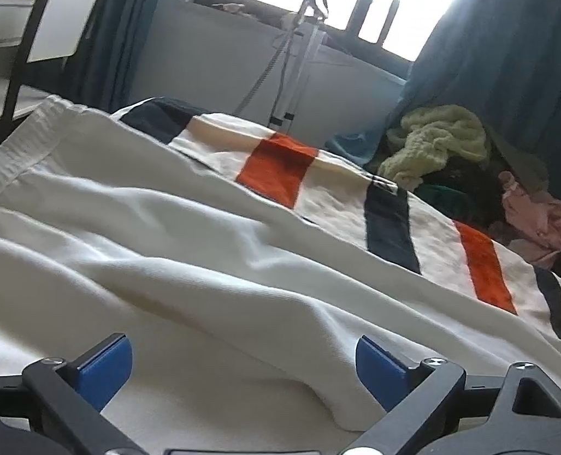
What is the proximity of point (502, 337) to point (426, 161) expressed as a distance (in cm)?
106.8

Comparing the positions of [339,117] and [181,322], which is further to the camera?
[339,117]

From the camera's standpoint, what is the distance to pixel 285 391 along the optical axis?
10.51 inches

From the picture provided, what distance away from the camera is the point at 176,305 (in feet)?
0.851

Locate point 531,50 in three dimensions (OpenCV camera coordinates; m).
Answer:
(1.160, -0.813, 1.481)

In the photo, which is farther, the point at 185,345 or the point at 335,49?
the point at 335,49

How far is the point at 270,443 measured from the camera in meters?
0.232

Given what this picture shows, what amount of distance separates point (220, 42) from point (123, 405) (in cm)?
172.8

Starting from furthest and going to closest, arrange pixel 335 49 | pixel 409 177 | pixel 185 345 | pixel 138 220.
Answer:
1. pixel 335 49
2. pixel 409 177
3. pixel 138 220
4. pixel 185 345

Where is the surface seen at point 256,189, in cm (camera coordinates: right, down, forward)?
(-3.2, -5.2, 54.9)

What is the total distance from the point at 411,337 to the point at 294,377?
143mm

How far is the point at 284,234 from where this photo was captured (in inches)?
16.61

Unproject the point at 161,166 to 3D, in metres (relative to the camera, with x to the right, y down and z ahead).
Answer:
(-0.116, -0.060, 0.386)

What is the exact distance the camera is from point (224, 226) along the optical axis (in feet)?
1.201

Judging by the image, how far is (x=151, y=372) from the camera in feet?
0.764

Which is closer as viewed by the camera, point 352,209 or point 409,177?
point 352,209

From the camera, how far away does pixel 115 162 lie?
1.186 ft

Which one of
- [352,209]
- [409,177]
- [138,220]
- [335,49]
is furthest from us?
[335,49]

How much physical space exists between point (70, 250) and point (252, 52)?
162.3 cm

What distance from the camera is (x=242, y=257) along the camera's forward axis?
0.355 metres

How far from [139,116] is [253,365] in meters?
0.451

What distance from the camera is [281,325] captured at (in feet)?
0.915

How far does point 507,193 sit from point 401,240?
1001 millimetres
